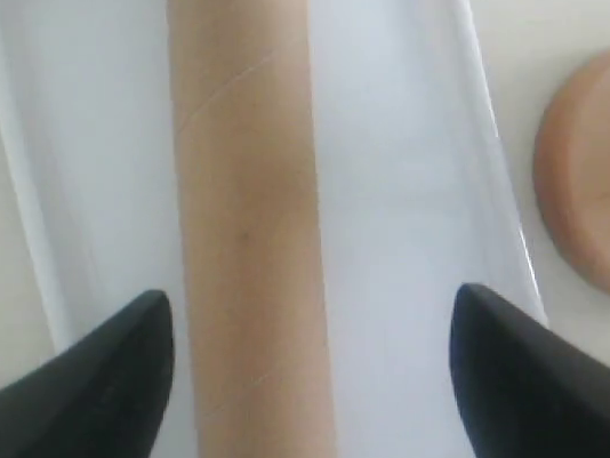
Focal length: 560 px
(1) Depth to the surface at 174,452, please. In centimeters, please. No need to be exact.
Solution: approximately 23 centimeters
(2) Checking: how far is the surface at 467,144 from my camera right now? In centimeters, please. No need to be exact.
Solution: approximately 25 centimeters
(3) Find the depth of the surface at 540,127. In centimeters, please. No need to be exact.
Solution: approximately 25 centimeters
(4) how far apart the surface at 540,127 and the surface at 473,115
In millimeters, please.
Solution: approximately 34 millimeters
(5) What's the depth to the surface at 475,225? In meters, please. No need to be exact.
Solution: approximately 0.25 meters
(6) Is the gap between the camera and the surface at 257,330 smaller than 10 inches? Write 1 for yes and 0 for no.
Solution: 1
